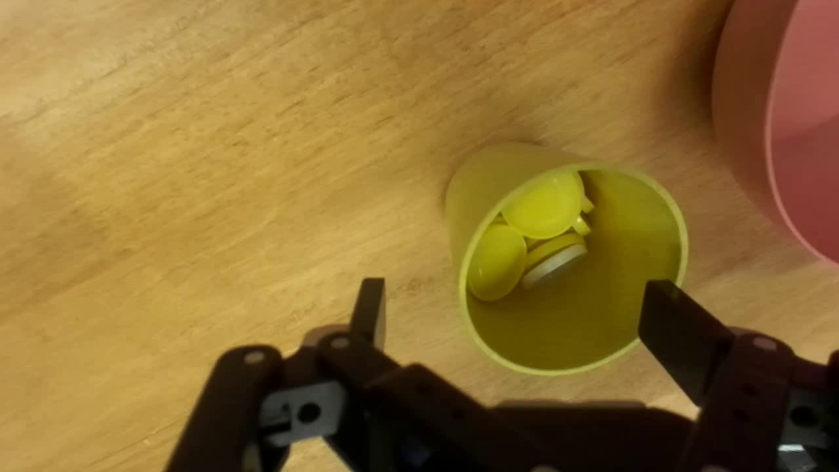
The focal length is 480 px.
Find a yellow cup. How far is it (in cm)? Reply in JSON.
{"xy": [558, 328], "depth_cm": 18.5}
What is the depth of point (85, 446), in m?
0.259
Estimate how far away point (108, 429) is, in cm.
25.6
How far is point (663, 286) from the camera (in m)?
0.150
